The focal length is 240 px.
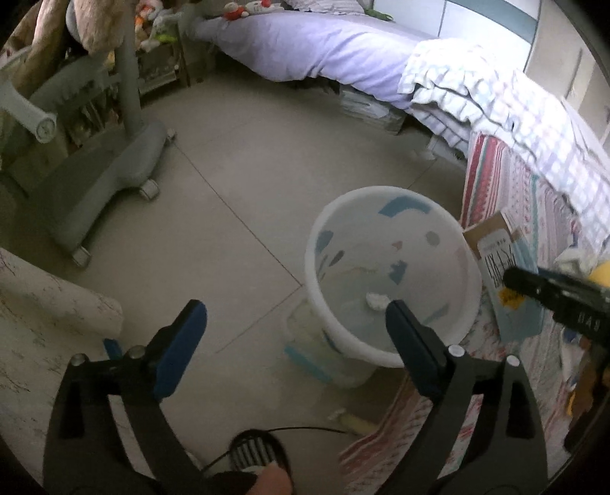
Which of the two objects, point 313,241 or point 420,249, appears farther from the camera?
point 420,249

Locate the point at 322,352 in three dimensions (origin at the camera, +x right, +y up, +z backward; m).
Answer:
(0.038, -0.165, -0.315)

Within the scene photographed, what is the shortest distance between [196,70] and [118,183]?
3.307 ft

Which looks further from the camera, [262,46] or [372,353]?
[262,46]

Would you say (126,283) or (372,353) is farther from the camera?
(126,283)

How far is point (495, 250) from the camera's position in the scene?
0.14 meters

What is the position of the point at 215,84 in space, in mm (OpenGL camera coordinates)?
(-452, 872, -1054)

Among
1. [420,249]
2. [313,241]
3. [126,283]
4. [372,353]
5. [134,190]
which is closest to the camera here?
[372,353]

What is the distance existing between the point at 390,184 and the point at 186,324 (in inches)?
27.68

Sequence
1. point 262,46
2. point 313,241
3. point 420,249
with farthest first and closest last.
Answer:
point 262,46, point 420,249, point 313,241

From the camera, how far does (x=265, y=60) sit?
747 millimetres

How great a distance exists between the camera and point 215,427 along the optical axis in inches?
13.09

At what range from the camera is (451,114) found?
1.180 feet

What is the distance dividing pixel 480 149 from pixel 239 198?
58.5 centimetres

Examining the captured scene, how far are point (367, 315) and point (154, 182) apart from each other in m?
0.66

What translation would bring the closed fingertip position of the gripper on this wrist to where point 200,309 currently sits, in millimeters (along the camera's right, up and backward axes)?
(-43, 3, 33)

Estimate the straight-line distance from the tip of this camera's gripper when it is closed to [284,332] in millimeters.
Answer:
229

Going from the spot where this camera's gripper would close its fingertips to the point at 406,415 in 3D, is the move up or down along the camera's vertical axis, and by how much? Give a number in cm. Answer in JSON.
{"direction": "down", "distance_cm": 13.4}

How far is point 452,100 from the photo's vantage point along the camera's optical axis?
0.34m

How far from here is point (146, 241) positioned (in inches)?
21.36

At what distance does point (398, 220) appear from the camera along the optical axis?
0.881 ft

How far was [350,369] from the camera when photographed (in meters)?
0.30

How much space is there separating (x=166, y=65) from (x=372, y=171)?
1.29 meters

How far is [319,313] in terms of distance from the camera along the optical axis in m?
0.17

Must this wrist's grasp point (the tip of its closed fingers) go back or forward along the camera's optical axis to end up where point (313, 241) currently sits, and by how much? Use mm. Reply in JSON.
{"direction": "forward", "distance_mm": 76}

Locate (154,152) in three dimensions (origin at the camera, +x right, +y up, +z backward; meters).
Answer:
(-0.454, 0.281, -0.619)

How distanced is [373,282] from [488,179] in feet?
0.83
